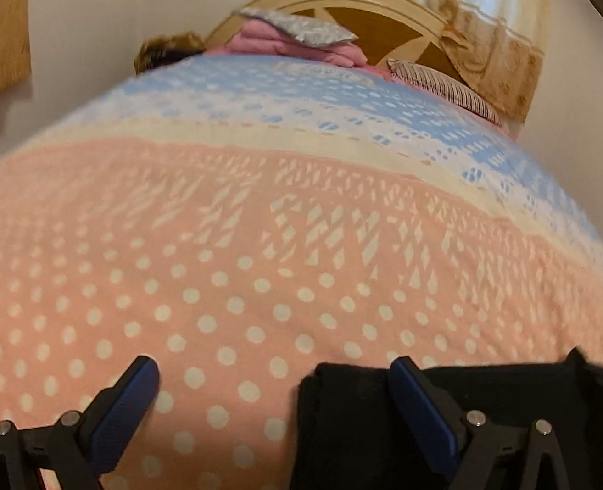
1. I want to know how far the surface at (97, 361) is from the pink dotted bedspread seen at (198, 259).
Close to 7.8 centimeters.
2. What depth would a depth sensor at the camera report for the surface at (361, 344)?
That's 13.1 centimeters.
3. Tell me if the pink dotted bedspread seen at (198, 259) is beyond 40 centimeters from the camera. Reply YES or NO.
NO
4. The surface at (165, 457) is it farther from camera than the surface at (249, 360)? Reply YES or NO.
NO
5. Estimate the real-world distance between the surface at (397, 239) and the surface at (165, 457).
Best guess: 19.2 centimeters.
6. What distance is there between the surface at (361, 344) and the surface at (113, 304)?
Roughly 12.8 centimeters in a straight line.
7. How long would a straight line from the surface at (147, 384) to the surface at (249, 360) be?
~4.6 centimeters
